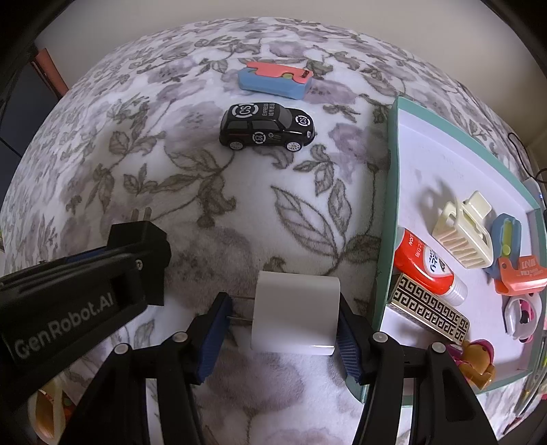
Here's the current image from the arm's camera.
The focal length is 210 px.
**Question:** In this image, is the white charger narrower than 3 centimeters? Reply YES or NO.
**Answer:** NO

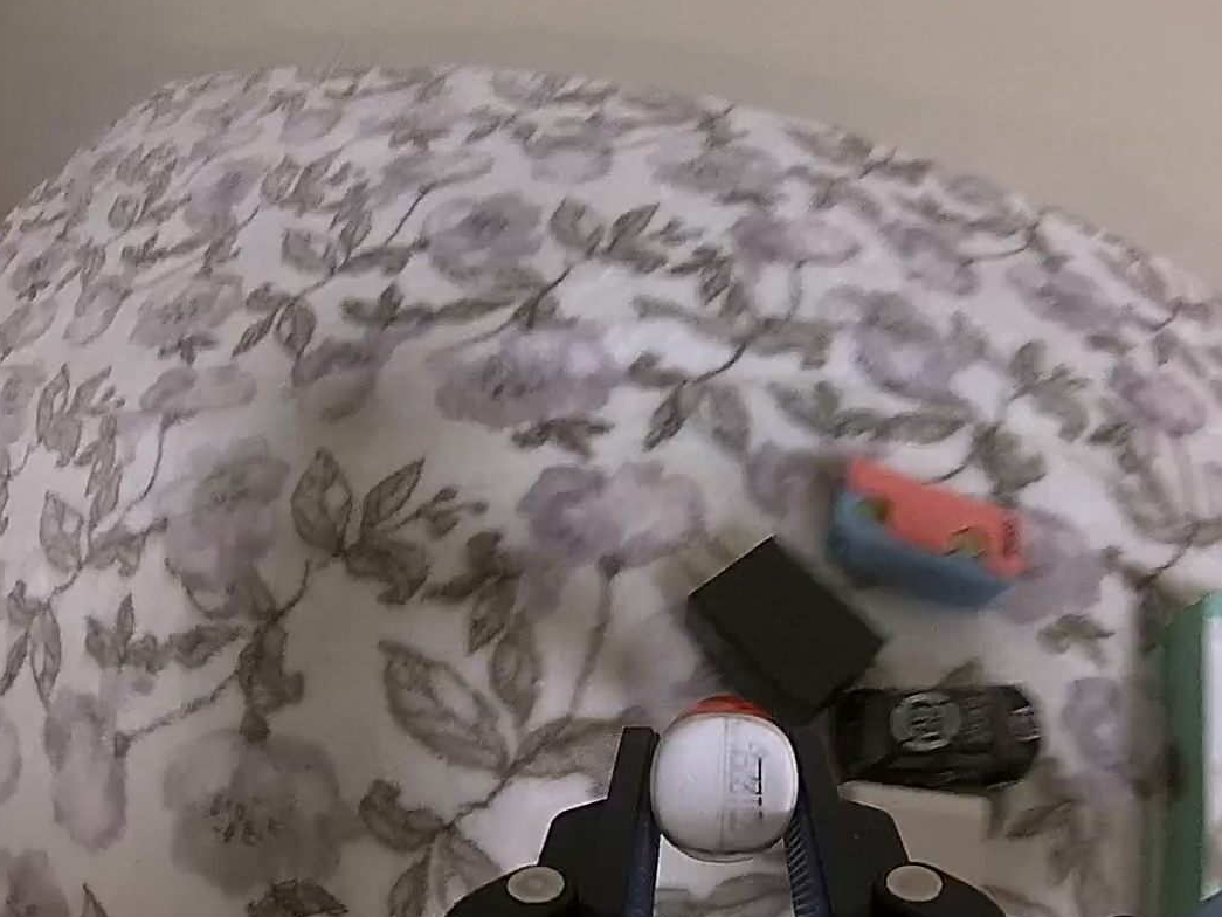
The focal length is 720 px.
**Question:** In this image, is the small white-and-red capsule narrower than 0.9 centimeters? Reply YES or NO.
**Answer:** NO

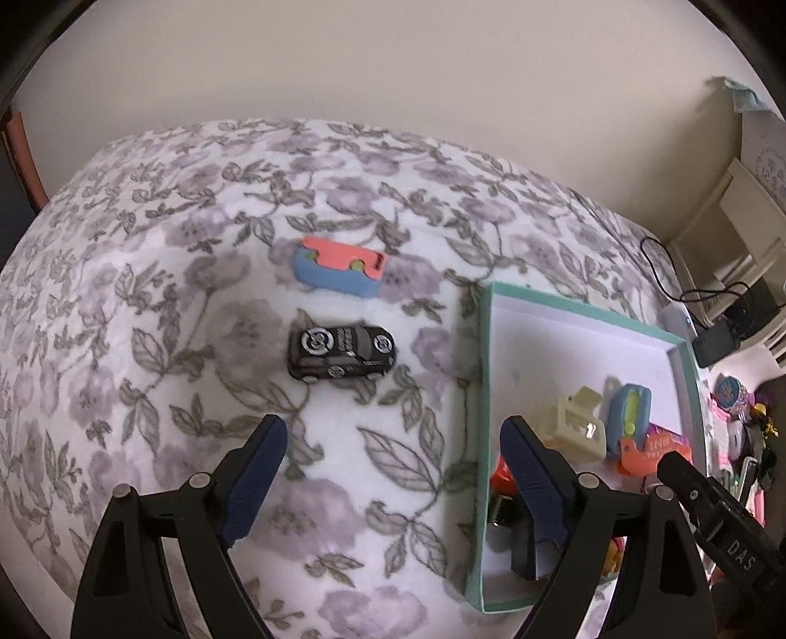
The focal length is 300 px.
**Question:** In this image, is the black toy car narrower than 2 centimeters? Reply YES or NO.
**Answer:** NO

